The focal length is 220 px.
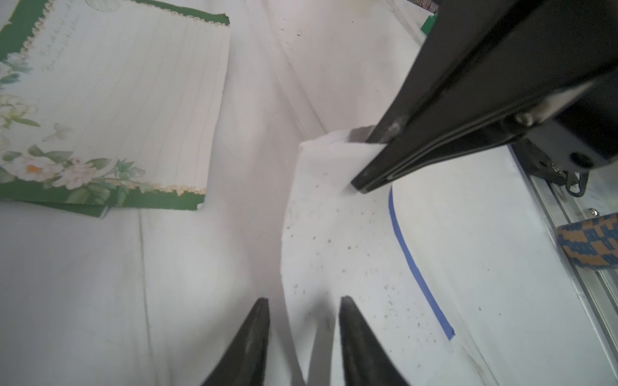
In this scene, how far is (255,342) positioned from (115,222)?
0.085 m

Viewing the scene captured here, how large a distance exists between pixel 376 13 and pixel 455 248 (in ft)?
1.091

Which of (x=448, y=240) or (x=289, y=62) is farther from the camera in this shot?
(x=289, y=62)

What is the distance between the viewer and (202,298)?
0.098 m

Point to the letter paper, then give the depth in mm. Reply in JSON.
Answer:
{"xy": [117, 100], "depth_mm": 128}

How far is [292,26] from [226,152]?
17.6cm

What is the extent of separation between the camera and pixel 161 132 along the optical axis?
0.128 metres

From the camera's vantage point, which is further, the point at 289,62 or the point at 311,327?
the point at 289,62

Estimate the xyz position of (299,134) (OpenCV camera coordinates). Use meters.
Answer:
(-0.005, -0.037, 0.162)

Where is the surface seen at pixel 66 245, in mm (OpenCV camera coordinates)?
(-102, 23, 92)

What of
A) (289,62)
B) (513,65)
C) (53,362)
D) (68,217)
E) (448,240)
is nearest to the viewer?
(513,65)

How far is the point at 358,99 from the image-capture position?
20.7 centimetres

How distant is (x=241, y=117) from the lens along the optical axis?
15.3 cm

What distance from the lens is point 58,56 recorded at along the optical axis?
0.130 meters

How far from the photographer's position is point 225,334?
0.308 feet

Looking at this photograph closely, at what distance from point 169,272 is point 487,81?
13.5cm

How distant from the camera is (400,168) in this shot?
0.279 ft

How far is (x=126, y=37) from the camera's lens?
0.153 metres
